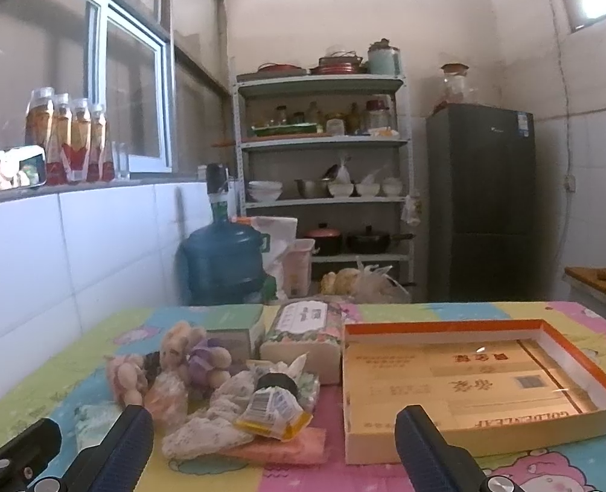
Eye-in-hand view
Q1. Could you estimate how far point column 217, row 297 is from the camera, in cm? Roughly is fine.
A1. 115 cm.

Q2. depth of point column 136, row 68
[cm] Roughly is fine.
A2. 110 cm.

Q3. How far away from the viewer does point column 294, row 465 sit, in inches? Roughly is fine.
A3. 10 in.

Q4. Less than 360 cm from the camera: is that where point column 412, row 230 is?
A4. Yes.

